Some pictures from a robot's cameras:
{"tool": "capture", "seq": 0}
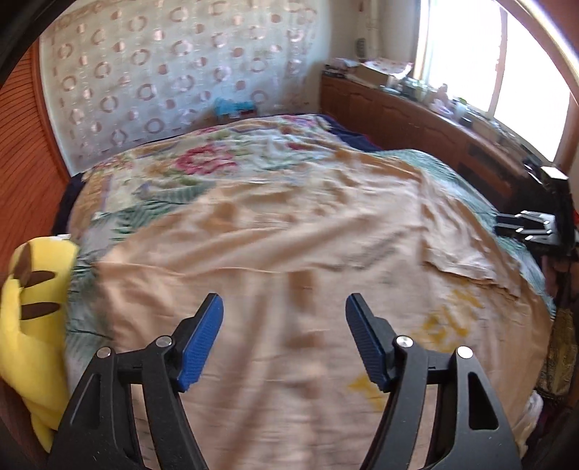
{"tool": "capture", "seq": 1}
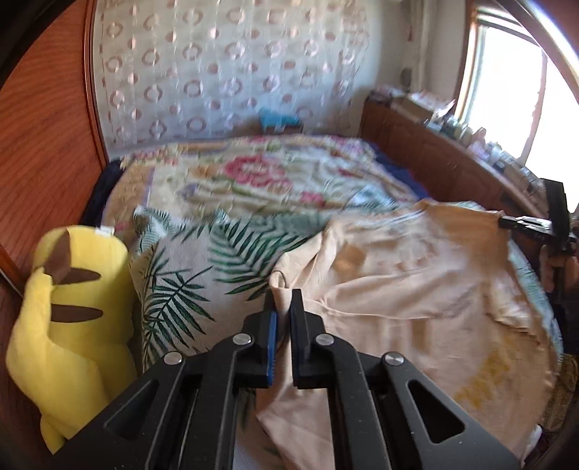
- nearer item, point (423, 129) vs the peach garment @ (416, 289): peach garment @ (416, 289)
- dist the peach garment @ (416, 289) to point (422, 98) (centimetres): 188.2
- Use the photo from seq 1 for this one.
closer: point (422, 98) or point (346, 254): point (346, 254)
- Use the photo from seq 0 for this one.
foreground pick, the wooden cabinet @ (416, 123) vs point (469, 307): point (469, 307)
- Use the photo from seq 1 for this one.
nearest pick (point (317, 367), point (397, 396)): point (397, 396)
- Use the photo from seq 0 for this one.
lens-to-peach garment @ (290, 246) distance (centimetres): 19.9
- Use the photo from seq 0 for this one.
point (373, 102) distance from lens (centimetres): 127.0
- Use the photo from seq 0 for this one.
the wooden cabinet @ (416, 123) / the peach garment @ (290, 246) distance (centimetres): 139.8
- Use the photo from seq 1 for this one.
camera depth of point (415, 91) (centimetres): 131.8
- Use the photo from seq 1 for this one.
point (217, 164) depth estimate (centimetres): 86.2
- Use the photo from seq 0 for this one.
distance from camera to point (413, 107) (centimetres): 101.7
